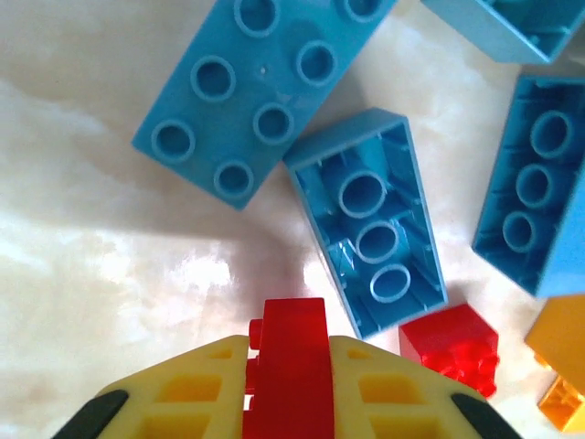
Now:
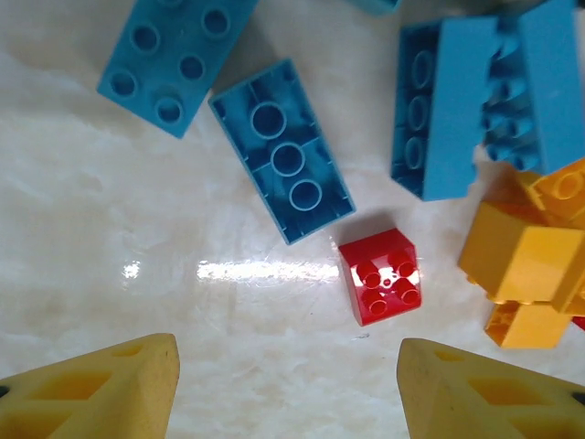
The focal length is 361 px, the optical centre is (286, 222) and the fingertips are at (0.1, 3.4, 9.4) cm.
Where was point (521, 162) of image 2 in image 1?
out of view
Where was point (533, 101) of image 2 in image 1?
out of view
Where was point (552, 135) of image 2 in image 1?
out of view
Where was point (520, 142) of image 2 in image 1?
out of view
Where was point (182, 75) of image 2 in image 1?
[259, 132]
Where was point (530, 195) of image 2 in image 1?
out of view
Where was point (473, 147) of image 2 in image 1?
out of view
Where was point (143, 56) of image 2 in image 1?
[208, 103]
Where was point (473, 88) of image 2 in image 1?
out of view
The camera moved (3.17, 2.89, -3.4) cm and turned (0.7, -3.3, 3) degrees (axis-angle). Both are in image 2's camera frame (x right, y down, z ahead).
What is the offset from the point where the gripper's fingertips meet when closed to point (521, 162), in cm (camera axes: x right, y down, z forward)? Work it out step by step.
In image 1: out of view, so can't triangulate
Estimated depth ~ 14.9 cm
Right of the camera = (x - centre x) * depth / focal length = (521 - 286) * 14.9 / 361 = 9.7 cm
Down from the camera = (y - centre y) * depth / focal length = (162 - 222) * 14.9 / 361 = -2.5 cm
From the fingertips = (right, down, depth) - fingertips = (9.7, -2.5, 14.9) - (0.1, 3.4, 9.4) = (9.6, -5.9, 5.5) cm
Between the fingers? no
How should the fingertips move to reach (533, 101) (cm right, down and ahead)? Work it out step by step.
In image 1: out of view, so can't triangulate
Estimated depth ~ 13.1 cm
Right of the camera = (x - centre x) * depth / focal length = (533 - 286) * 13.1 / 361 = 9.0 cm
Down from the camera = (y - centre y) * depth / focal length = (101 - 222) * 13.1 / 361 = -4.4 cm
From the fingertips = (right, down, depth) - fingertips = (9.0, -4.4, 13.1) - (0.1, 3.4, 9.4) = (8.9, -7.8, 3.7) cm
Between the fingers? no
